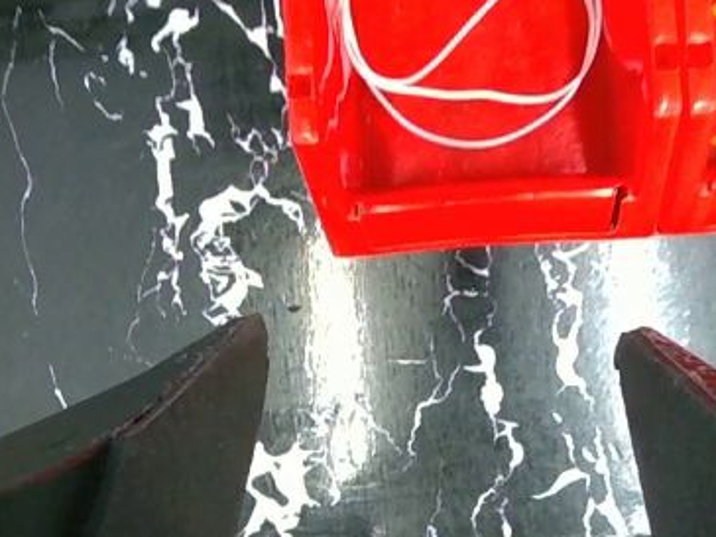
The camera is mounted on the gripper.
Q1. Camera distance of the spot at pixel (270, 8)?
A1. about 31.7 cm

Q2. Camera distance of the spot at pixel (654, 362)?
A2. about 12.5 cm

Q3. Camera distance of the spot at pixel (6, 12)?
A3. about 33.5 cm

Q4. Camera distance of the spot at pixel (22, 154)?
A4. about 33.9 cm

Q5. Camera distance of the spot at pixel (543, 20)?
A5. about 29.5 cm

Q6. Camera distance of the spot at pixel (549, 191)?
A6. about 25.7 cm

